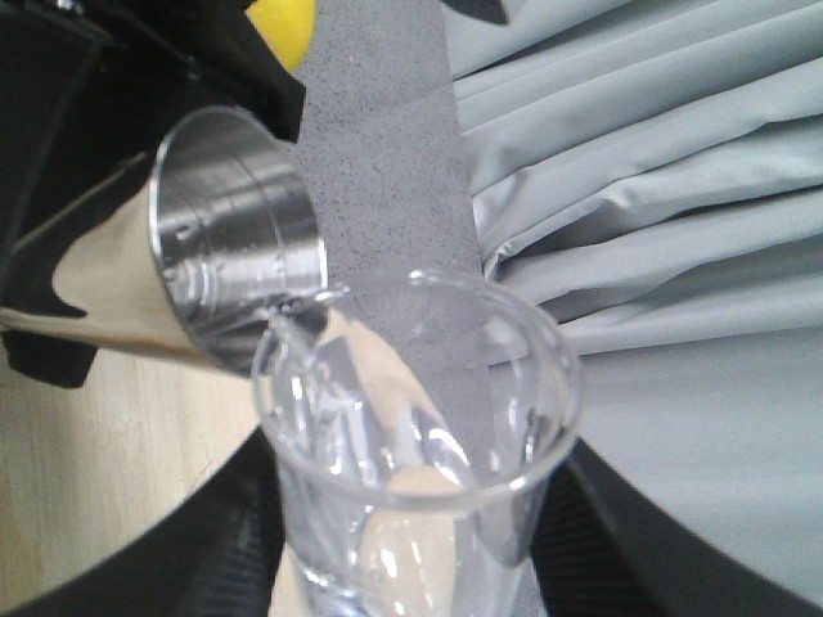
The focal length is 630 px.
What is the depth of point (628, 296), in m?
0.55
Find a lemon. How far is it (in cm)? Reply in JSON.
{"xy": [284, 22], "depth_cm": 25.5}
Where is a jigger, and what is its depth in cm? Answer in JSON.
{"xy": [210, 234], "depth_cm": 12.9}
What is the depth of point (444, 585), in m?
0.11
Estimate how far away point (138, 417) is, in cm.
23.4
